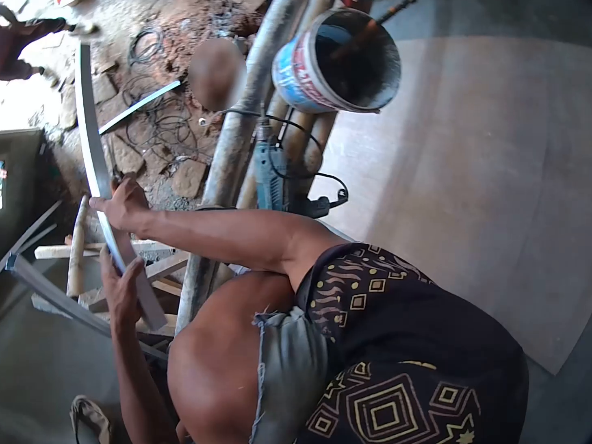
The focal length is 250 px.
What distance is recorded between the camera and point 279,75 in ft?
1.388

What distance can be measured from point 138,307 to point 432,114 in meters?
1.267

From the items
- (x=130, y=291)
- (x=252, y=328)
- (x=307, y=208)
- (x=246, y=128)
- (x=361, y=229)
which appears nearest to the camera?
(x=252, y=328)

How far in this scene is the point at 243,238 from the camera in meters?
0.301

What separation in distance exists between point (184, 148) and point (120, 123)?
0.559 meters

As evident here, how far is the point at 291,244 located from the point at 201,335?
0.147 meters

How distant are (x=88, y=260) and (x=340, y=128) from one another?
144.1cm

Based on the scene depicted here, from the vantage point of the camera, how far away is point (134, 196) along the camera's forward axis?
1.138 ft

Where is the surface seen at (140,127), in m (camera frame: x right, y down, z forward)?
(-1.133, -0.706, 1.482)

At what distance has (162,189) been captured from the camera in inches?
69.39

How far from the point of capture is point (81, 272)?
63.9 cm

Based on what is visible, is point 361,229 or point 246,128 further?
point 361,229

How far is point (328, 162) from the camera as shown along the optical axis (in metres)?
1.440

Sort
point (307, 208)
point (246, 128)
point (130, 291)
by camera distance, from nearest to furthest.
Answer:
point (130, 291) → point (246, 128) → point (307, 208)

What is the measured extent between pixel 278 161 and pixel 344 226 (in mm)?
899

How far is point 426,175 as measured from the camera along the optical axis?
0.937 metres

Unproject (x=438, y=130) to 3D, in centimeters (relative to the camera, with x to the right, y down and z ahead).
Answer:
(63.8, -39.7, 91.8)

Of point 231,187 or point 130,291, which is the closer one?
point 130,291

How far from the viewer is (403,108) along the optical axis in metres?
1.081

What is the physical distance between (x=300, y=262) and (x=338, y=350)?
0.398 ft

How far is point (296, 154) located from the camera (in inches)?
20.68

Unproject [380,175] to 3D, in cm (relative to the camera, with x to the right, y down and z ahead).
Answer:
(41.4, -22.3, 115.3)
